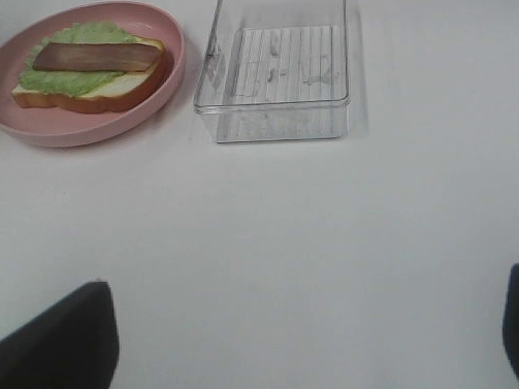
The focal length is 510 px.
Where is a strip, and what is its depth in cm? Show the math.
Location: (123, 57)
Opposite edges: (37, 56), (157, 58)
Apparent size = sqrt((157 - 37)^2 + (58 - 56)^2) = 120 px
Actual size ≈ 12.1 cm
Depth = focal length * actual size / apparent size = 510 * 12.1 / 120 = 51.4 cm
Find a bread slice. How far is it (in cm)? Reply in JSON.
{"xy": [128, 90], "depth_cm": 48.7}
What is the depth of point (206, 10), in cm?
60.1
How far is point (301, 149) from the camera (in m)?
0.453
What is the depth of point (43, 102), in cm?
50.7
